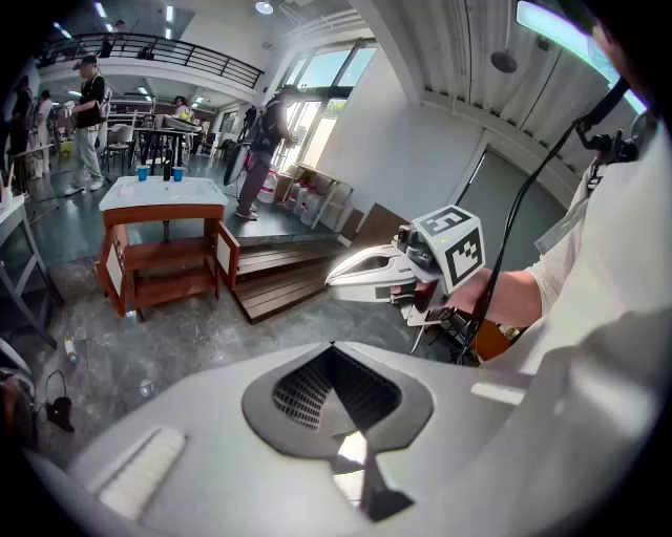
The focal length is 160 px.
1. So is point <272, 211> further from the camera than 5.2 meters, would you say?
no
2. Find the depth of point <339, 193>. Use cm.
~227.7 centimeters
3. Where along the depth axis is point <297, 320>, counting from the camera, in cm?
~126.4 centimeters
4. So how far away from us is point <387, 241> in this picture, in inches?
~89.7 inches
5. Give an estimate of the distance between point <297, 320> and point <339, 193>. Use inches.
~75.1 inches
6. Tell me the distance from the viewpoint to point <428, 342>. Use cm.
~174.3 centimeters
